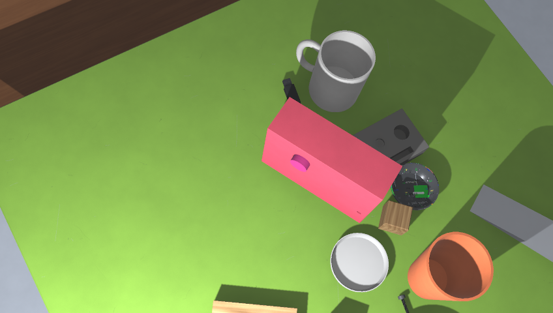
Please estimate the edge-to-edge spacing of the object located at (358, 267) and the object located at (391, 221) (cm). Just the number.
1.8
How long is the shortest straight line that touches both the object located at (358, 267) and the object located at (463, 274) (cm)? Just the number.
2.8
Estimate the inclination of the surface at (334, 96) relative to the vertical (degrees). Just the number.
0
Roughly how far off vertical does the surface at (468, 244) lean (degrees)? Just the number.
7
